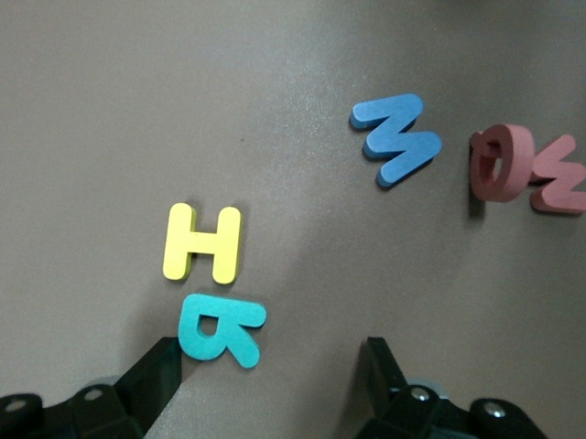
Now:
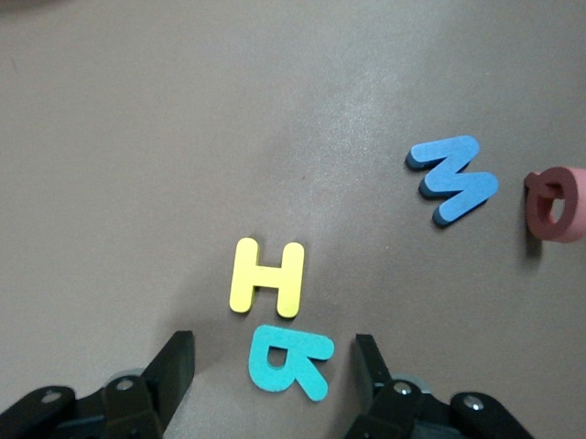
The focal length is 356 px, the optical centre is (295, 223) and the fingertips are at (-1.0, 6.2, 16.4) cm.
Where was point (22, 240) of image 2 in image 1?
out of view
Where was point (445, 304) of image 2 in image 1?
[386, 267]
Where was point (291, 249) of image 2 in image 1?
[227, 214]
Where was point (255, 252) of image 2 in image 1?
[189, 218]
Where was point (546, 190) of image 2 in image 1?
[487, 149]
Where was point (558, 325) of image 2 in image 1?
[497, 284]
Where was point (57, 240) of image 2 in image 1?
out of view
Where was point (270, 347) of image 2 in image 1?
[200, 315]
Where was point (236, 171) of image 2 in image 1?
[171, 133]
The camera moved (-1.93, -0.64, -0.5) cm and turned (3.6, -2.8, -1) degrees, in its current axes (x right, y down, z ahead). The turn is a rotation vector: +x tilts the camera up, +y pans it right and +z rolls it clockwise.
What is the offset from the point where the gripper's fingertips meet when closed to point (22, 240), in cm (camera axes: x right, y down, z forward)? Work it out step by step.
Same point in image 1: out of view, so can't triangulate
Estimated depth ≈ 16.2 cm
Right of the camera ≈ -12.6 cm
Down from the camera ≈ 0.8 cm
From the fingertips = (right, down, depth) - fingertips = (-12.6, 0.8, 16.2) - (-1.0, 6.2, 16.4) = (-11.6, -5.4, -0.2) cm
Would the fingertips close on that exact spot? no
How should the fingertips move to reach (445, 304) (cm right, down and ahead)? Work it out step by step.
Same point in image 1: (386, 267)
Lens distortion: small
Corrected for the turn = (386, 267) rotated by (-3.6, 2.8, 1) degrees = (405, 292)
Shift in x = 405 - 445 = -40 px
Pixels from centre = 405 - 295 = 110 px
Depth = (focal length * move right - pixels from centre * move ahead) / shift = (356 * (-1.93) - 110 * (-0.5)) / (-40) = (-687.08 - (-55)) / (-40) = -632.08 / (-40) = 15.8 cm
Right of the camera = (x - centre x) * depth / focal length = (445 - 295) * 15.8 / 356 = 6.7 cm
Down from the camera = (y - centre y) * depth / focal length = (304 - 223) * 15.8 / 356 = 3.6 cm
From the fingertips = (right, down, depth) - fingertips = (6.7, 3.6, 15.8) - (-1.0, 6.2, 16.4) = (7.7, -2.6, -0.6) cm
Would the fingertips close on that exact spot? no
